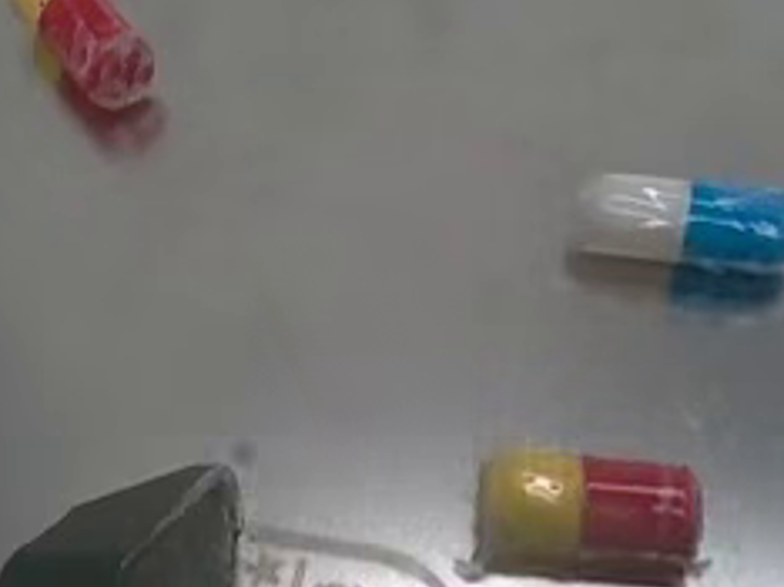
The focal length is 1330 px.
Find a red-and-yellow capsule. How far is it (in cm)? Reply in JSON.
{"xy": [588, 504], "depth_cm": 10.0}
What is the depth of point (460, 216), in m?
0.12
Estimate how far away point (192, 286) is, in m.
0.11
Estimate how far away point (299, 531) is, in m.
0.10
